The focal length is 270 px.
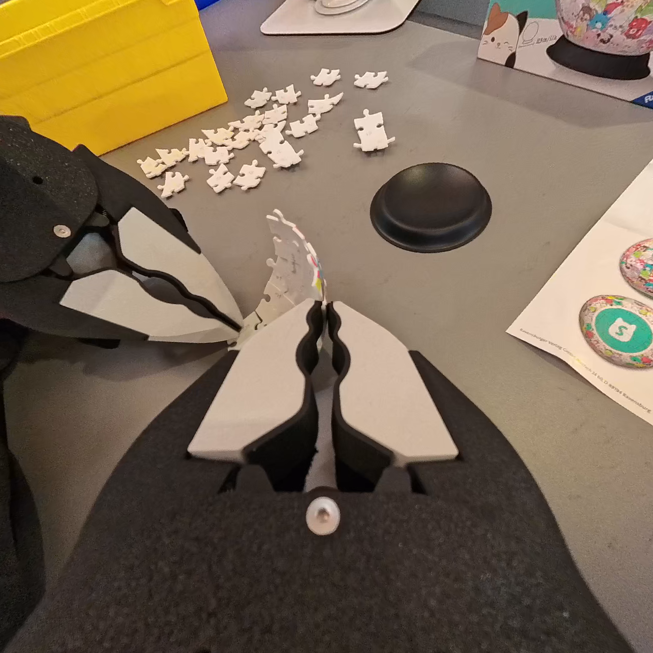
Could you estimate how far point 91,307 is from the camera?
0.455 feet

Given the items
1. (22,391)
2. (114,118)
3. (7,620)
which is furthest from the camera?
(114,118)

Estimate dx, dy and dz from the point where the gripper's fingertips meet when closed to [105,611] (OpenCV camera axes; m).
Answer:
(-0.031, 0.051, -0.104)

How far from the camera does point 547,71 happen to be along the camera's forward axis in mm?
258

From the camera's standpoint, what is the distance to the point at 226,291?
18.3 centimetres

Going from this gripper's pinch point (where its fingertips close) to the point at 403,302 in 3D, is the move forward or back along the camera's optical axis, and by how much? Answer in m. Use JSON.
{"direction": "forward", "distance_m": 0.047}

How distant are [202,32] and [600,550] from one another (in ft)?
1.67

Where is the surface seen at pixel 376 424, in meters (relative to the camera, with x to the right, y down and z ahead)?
(0.013, 0.025, 0.070)

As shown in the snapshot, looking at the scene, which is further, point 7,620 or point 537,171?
point 537,171

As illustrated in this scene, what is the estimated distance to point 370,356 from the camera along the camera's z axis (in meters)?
0.09

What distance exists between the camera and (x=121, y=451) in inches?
7.09

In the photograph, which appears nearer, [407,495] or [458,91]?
[407,495]

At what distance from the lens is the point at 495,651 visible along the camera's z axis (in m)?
0.04

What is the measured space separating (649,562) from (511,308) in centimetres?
12.8

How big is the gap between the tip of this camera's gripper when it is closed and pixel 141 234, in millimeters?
110

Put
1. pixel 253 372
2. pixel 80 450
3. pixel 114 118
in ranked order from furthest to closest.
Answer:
pixel 114 118 > pixel 80 450 > pixel 253 372

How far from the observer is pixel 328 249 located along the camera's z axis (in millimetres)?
222

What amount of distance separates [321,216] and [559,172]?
18.9 cm

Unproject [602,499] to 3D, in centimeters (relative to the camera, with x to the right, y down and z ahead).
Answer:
(13.0, 8.1, 12.8)

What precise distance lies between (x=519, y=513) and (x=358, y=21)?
0.56m

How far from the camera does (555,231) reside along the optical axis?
0.632ft

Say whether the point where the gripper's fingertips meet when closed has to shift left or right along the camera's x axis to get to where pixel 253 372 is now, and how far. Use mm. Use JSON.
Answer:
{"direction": "left", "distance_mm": 22}

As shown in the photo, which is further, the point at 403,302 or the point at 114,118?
the point at 114,118

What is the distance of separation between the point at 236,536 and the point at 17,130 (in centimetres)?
18.8

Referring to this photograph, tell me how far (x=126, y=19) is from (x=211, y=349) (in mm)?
332

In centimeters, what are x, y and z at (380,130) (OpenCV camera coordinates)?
(5.3, -19.3, 26.9)

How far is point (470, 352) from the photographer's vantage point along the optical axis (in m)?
0.17
